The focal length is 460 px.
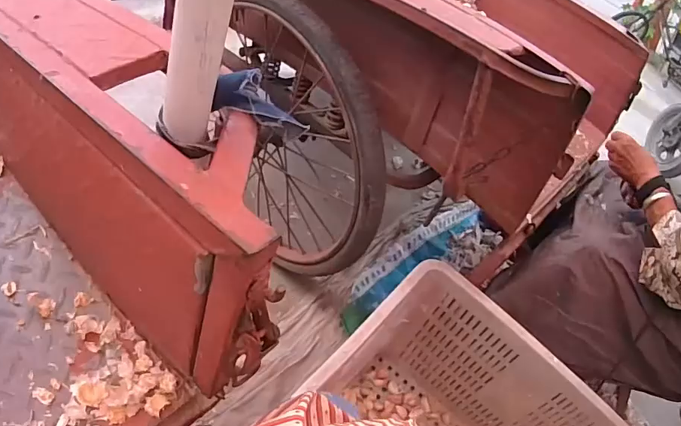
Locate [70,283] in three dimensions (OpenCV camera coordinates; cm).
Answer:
(-29.6, 7.6, 44.3)

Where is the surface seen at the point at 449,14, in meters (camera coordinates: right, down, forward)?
(0.143, -0.242, 0.523)

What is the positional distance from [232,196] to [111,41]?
202 millimetres

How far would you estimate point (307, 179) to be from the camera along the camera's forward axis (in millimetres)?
906

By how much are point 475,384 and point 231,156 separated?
72.3 centimetres

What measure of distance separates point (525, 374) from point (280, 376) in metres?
0.475

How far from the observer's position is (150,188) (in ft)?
0.872

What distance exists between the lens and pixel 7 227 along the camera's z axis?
46.3 cm

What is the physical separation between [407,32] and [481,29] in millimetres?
191

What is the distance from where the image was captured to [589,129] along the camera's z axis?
1.055m

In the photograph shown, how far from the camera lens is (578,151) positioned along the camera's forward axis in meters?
0.969

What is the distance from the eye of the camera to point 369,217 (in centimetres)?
75.5

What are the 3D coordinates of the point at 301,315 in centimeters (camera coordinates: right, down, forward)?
(-8.4, 22.5, 100.8)

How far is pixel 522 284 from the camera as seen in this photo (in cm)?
73.9

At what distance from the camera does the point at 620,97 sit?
101.4 cm

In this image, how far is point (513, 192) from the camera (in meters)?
0.647
